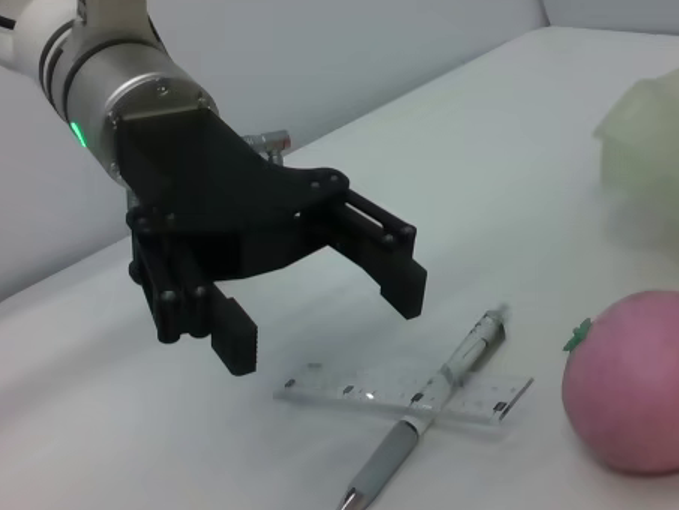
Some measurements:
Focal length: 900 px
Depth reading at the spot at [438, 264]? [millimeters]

Looks like 541 millimetres.

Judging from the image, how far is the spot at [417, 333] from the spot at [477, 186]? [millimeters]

It comes to 171 millimetres.

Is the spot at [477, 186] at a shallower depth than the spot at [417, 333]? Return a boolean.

False

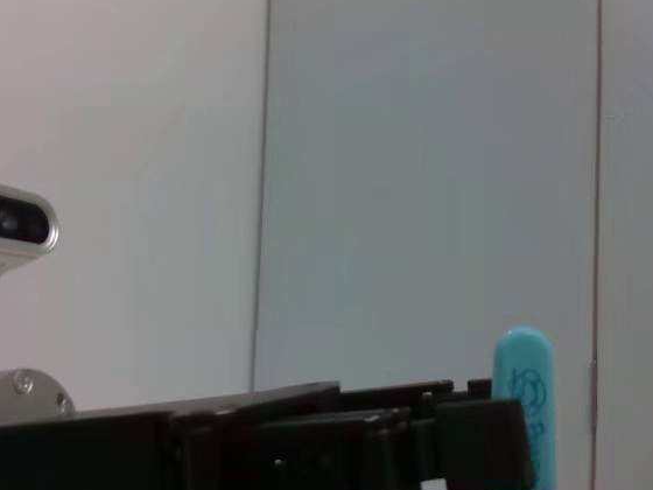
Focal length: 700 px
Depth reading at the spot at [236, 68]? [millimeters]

Looks like 817 millimetres.

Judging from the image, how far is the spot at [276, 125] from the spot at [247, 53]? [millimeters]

It comes to 96 millimetres.

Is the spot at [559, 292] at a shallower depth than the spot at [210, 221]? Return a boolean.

True

